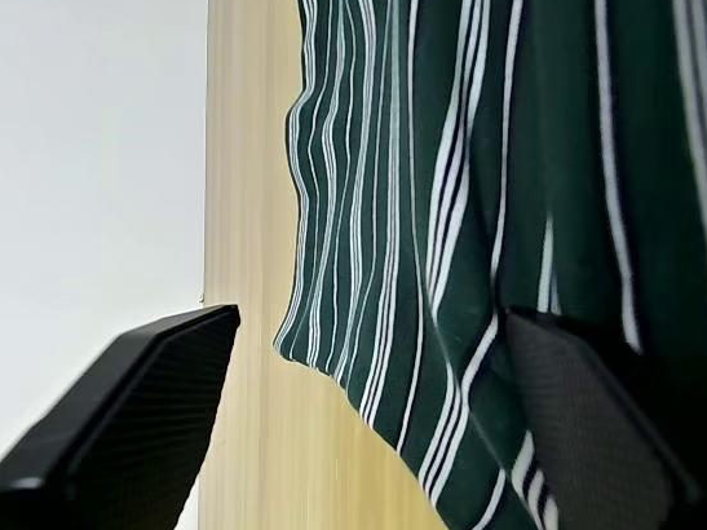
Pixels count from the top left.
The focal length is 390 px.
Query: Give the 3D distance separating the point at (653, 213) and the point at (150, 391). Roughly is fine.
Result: The real-world distance between the point at (653, 213) and the point at (150, 391) is approximately 3 in.
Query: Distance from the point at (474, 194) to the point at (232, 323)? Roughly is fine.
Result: In the real scene, the point at (232, 323) and the point at (474, 194) are separated by 3 in, point to point.
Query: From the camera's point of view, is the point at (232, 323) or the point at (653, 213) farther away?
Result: Out of the point at (653, 213) and the point at (232, 323), the one further from the camera is the point at (232, 323).
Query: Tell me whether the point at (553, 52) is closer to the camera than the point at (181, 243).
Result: yes
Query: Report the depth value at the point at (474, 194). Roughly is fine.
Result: From the lens, the point at (474, 194) is about 4 in away.
